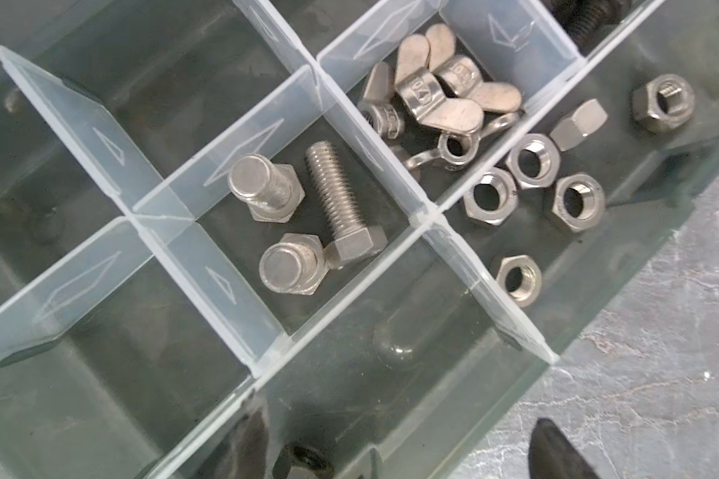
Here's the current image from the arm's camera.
(1) To hide the part of the dark grey plastic organizer box at <51, 225>, which half of the photo should you cover, the left or right?
A: left B: right
Solution: A
(2) Rotate the picture 90 degrees anticlockwise: which edge, top or bottom, is the dark grey plastic organizer box at <51, 225> now closer to?
A: bottom B: top
Solution: A
